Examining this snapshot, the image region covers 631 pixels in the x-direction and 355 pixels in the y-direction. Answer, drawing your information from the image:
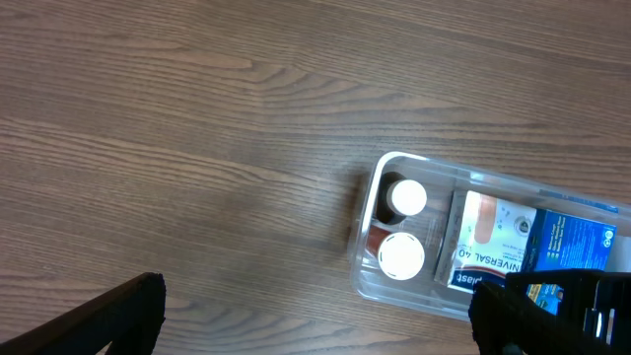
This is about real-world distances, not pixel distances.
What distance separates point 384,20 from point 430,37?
6.2 centimetres

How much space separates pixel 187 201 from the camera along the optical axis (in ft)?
1.19

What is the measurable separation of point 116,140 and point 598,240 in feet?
1.79

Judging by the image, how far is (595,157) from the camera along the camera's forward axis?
0.40 m

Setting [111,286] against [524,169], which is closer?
[111,286]

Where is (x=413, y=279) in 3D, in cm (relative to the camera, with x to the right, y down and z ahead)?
(11.4, 11.9, 37.6)

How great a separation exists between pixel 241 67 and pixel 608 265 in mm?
478

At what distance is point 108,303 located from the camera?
2.83 inches

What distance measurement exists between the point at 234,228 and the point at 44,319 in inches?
8.77

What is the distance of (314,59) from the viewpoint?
384 millimetres

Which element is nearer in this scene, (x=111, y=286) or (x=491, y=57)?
(x=111, y=286)

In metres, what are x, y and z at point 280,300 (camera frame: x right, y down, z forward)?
(-0.041, 0.138, 0.362)

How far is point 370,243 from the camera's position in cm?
28.4

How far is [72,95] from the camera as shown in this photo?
1.179ft

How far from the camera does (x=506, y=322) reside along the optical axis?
78 millimetres

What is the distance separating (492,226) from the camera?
341mm

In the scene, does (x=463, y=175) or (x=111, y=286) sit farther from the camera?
(x=111, y=286)
